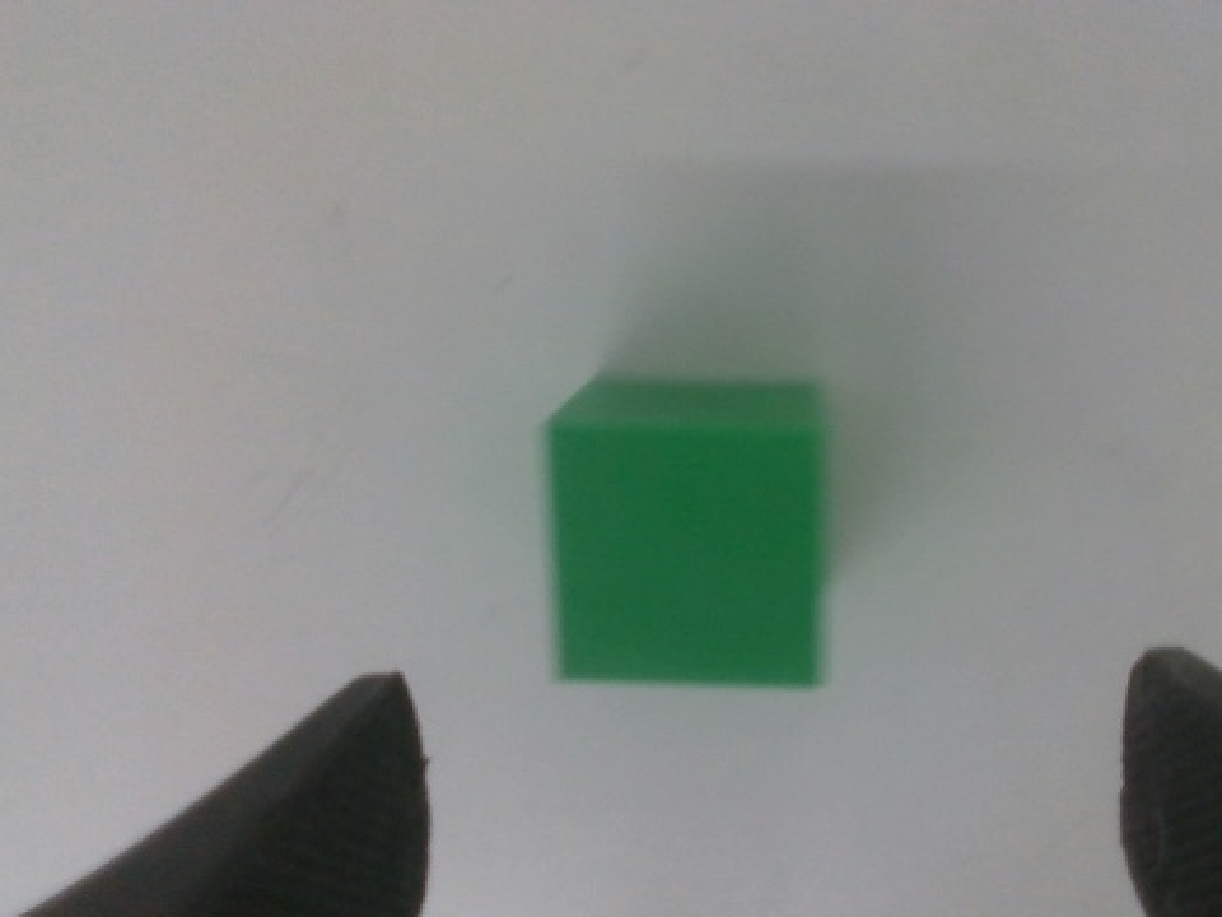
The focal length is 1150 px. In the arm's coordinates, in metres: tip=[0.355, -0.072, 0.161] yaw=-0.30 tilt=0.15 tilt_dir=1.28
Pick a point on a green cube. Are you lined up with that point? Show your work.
Green cube: pixel (691, 533)
Spot straight below the gripper: (770, 534)
Gap right in the picture ≈ -0.015 m
Gap up in the picture ≈ 0.000 m
Picture right, in the arm's axes = (cos(yaw), sin(yaw)) = (cos(-0.30), sin(-0.30)) = (0.955, -0.296)
Picture up, in the arm's axes = (-sin(yaw), cos(yaw)) = (0.296, 0.955)
Move = gap right · picture right + gap up · picture up = -0.015 · (0.955, -0.296) + 0.000 · (0.296, 0.955) = (-0.014, 0.004) m
Target = tip + move = (0.355, -0.072) + (-0.014, 0.004) = (0.341, -0.068) m
Distance to move = √((-0.014)² + 0.004²) = 0.015 m
Lined up (within 0.02 m)? 0.015 < 0.02, so yes
